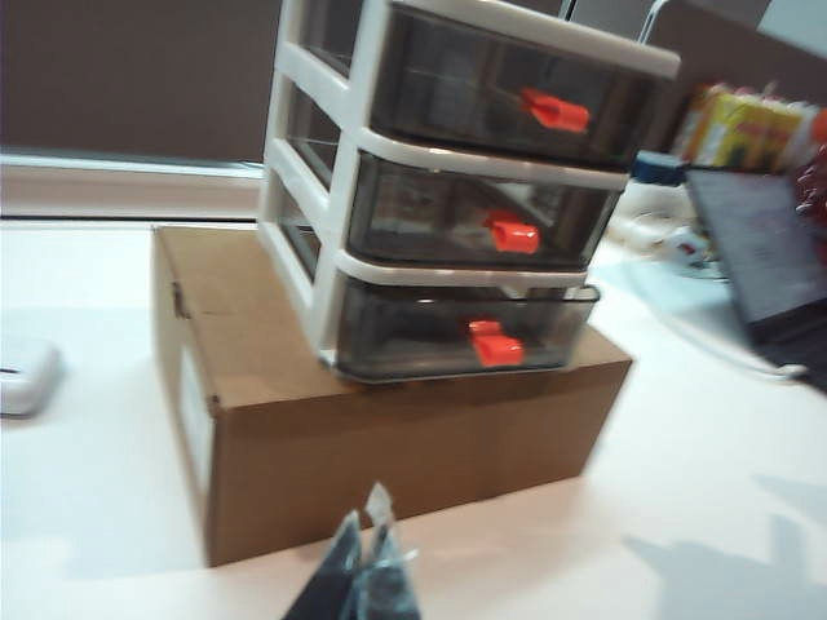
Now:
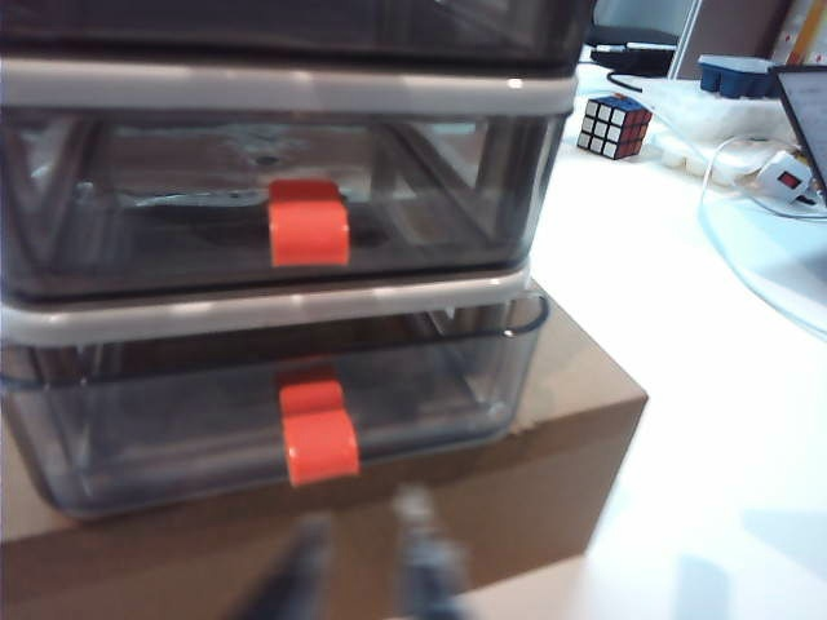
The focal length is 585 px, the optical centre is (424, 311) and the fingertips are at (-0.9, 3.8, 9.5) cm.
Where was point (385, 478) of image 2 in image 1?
[500, 389]
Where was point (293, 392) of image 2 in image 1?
[477, 324]
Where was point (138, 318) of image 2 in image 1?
[422, 274]
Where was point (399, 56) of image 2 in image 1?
[563, 157]
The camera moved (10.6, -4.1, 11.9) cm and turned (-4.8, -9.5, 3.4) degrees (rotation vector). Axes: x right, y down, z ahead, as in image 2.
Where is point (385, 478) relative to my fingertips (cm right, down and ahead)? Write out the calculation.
In image 1: (500, 389)
Lens distortion: small
Without the rotation = (500, 389) rotated by (4.8, 9.5, -3.4) degrees = (604, 334)
Parallax in x = 604 - 385 = 219 px
Pixels from centre = 604 - 424 = 180 px
Depth = (focal length × move right - pixels from centre × move ahead) / parallax = (585 × 10.6 - 180 × 11.9) / 219 = (6201 - 2142) / 219 = 4059 / 219 = 18.5 cm
Right of the camera = (x - centre x) × depth / focal length = (385 - 424) × 18.5 / 585 = -1.2 cm
Down from the camera = (y - centre y) × depth / focal length = (478 - 311) × 18.5 / 585 = 5.3 cm
Offset = (right, down, depth) - fingertips = (-1.2, 5.3, 18.5) - (-0.9, 3.8, 9.5) = (-0.3, 1.5, 9.0) cm
Would the fingertips close on that exact spot? no
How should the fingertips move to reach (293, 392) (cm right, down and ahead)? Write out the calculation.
In image 1: (477, 324)
Lens distortion: small
Without the rotation = (477, 324) rotated by (4.8, 9.5, -3.4) degrees = (577, 268)
Parallax in x = 577 - 293 = 284 px
Pixels from centre = 577 - 424 = 153 px
Depth = (focal length × move right - pixels from centre × move ahead) / parallax = (585 × 10.6 - 153 × 11.9) / 284 = (6201 - 1820.7) / 284 = 4380.3 / 284 = 15.4 cm
Right of the camera = (x - centre x) × depth / focal length = (293 - 424) × 15.4 / 585 = -3.4 cm
Down from the camera = (y - centre y) × depth / focal length = (392 - 311) × 15.4 / 585 = 2.1 cm
Offset = (right, down, depth) - fingertips = (-3.4, 2.1, 15.4) - (-0.9, 3.8, 9.5) = (-2.5, -1.7, 5.9) cm
Would the fingertips close on that exact spot? no
